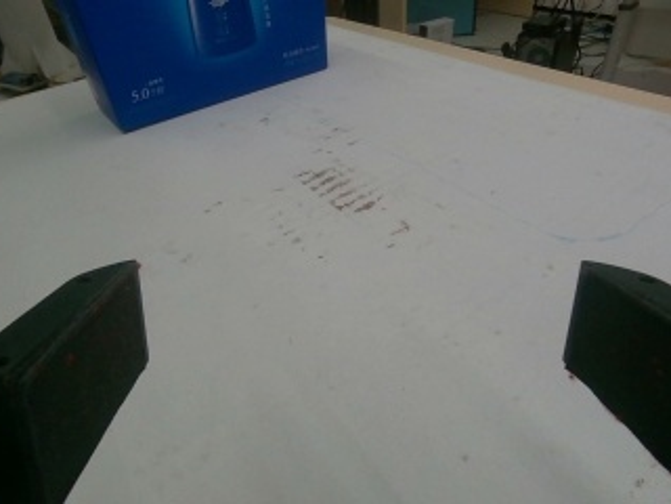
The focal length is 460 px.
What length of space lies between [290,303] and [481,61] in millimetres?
362

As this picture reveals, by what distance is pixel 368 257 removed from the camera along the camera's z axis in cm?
24.3

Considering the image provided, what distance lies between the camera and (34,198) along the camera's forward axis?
32.9 centimetres

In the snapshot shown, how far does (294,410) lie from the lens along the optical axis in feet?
0.580

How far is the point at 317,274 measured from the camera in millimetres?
237

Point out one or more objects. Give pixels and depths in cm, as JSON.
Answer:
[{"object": "box", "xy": [204, 53], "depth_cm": 39.7}]

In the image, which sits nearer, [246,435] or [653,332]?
[653,332]

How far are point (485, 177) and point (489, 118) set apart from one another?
89mm

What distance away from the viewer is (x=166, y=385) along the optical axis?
19.1 cm

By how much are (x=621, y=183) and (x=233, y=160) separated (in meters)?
0.255

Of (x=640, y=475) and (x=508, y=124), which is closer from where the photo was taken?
(x=640, y=475)

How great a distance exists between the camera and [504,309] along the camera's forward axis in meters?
0.207

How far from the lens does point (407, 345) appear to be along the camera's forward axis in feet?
0.644

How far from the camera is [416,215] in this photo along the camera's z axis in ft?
0.878

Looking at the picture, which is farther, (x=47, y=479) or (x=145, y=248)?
(x=145, y=248)

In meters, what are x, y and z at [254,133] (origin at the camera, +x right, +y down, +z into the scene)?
(-0.067, -0.098, 0.374)

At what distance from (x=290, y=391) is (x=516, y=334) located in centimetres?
9.8

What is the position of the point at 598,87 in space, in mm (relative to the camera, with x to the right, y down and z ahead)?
(229, -144, 407)
